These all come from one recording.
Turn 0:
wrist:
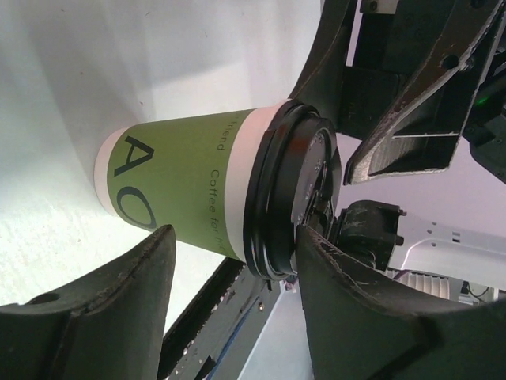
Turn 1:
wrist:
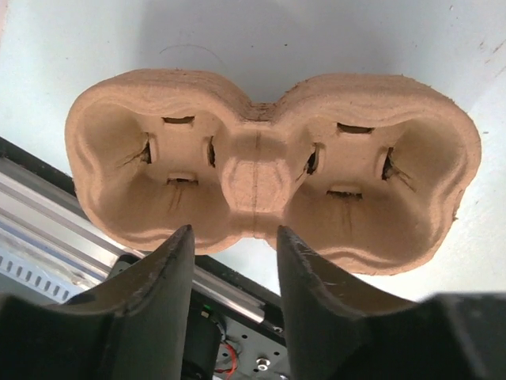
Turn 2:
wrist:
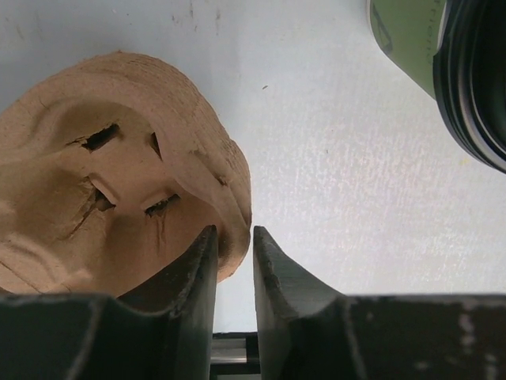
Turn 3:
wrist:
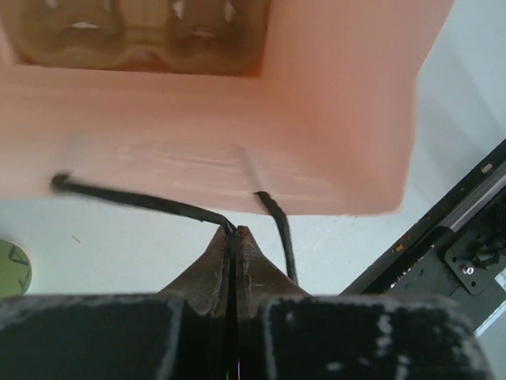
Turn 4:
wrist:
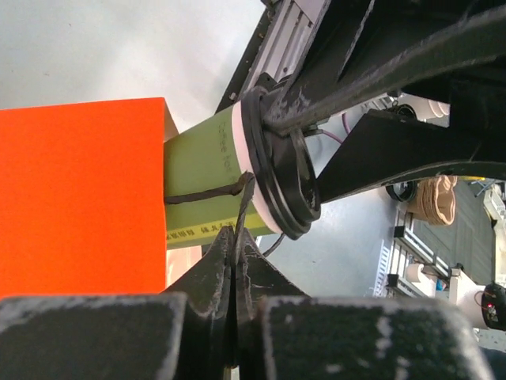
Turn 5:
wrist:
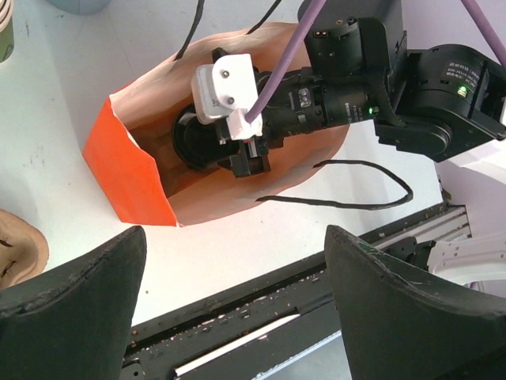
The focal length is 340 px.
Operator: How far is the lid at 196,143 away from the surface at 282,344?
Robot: 15.0 inches
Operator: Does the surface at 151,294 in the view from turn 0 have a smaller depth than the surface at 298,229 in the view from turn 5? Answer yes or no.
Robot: Yes
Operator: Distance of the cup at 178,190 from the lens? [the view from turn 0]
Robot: 6.2 inches
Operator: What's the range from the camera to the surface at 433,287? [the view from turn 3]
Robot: 16.2 inches
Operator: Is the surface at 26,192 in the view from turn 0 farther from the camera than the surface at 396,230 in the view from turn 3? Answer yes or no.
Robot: No
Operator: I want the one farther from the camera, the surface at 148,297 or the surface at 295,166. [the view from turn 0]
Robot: The surface at 295,166
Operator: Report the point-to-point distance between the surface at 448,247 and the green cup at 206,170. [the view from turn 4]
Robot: 139.5 inches
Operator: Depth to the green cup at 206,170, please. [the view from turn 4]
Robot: 6.9 inches
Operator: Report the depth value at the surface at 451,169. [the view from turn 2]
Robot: 8.9 inches
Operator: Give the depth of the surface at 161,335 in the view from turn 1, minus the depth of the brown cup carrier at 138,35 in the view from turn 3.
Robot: -8.9 inches
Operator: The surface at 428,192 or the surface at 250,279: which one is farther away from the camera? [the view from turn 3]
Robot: The surface at 428,192
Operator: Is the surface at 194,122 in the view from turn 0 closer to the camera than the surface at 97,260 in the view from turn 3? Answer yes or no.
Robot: Yes
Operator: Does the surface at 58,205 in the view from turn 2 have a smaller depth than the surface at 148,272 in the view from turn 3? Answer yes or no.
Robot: Yes
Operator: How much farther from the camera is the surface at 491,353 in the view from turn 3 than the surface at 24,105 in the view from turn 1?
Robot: 6.8 inches
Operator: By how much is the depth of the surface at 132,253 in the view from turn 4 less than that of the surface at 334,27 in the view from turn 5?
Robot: 2.6 inches
